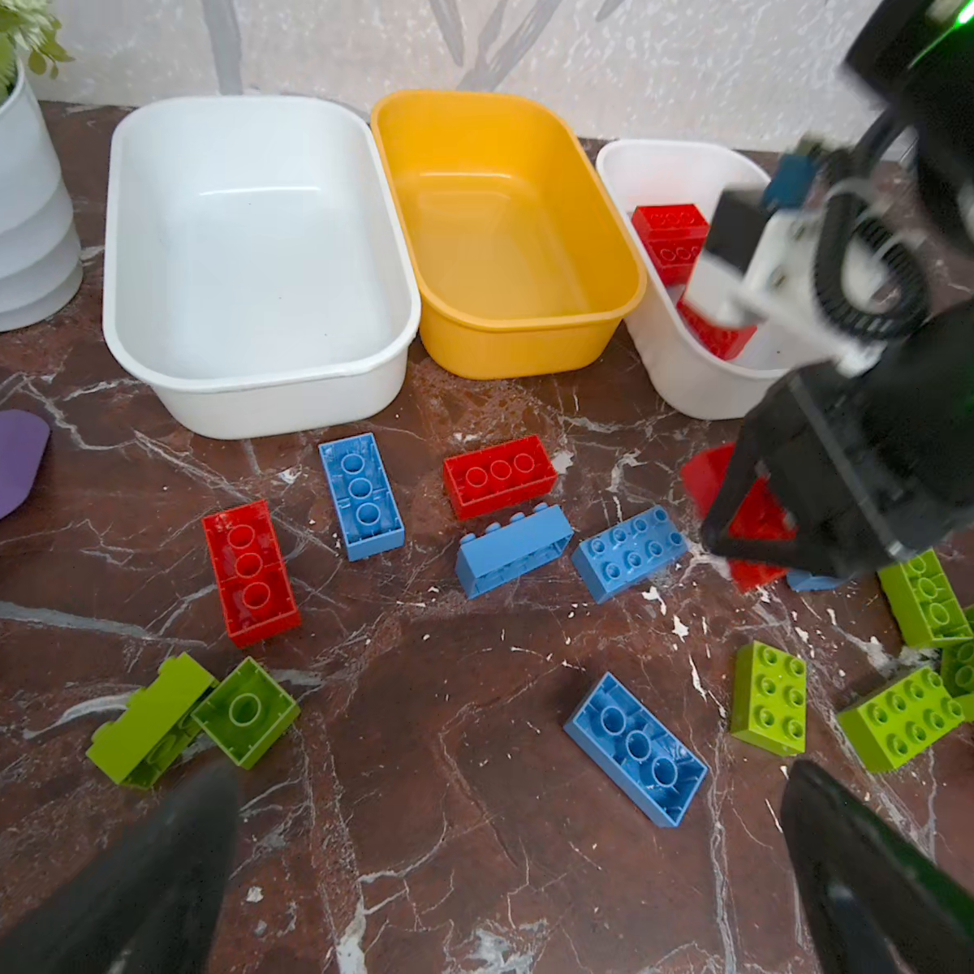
With the yellow tub @ [529, 275] as the goal, is the required motion of the red lego @ [243, 542] to the left or to the right in the image?
=> right
Moving the blue brick @ [648, 762] horizontally to reach the red lego @ [243, 542]: right or left?
=> left
Toward which side of the frame must the white tub @ [259, 272] be moved to get to the yellow tub @ [529, 275]? Say left or right.
=> right
